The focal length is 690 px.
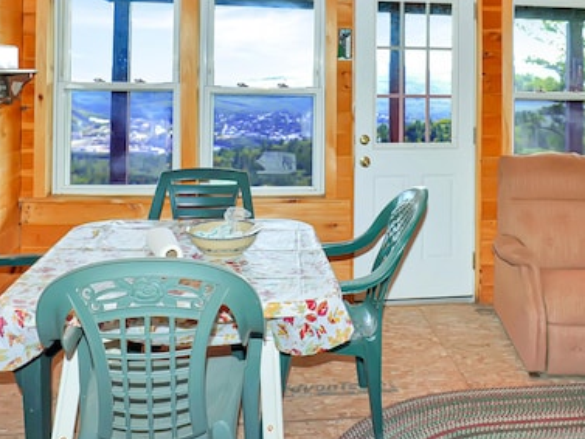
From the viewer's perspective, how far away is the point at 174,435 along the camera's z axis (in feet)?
5.65

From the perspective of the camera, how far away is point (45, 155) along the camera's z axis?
413 centimetres

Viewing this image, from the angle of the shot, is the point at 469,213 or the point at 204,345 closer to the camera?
the point at 204,345

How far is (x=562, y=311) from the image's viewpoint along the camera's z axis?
9.92ft

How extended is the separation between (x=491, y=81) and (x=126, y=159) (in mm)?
2305

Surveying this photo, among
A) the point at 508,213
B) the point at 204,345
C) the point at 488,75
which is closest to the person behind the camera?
the point at 204,345

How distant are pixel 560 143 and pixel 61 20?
322 centimetres

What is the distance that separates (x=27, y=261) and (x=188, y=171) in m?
0.97

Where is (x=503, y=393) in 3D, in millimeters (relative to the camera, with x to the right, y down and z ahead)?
(913, 752, 2957)

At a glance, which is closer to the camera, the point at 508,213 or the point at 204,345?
the point at 204,345

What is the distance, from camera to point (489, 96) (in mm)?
4286

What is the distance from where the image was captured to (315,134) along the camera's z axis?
14.2 ft

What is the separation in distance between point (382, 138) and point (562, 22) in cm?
144

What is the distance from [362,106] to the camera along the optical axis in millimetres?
4271

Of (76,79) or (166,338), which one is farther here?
(76,79)

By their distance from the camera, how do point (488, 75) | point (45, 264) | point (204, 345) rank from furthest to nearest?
point (488, 75)
point (45, 264)
point (204, 345)

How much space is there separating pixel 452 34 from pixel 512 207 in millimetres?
1320

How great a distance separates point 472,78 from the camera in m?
4.31

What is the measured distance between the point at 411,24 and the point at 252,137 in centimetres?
123

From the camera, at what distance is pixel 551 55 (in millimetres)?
4420

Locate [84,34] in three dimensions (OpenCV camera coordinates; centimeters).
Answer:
(-123, -110, 419)

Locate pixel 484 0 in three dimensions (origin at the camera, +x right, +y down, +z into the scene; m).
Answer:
(1.20, -1.37, 4.24)

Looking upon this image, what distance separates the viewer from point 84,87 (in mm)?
4180
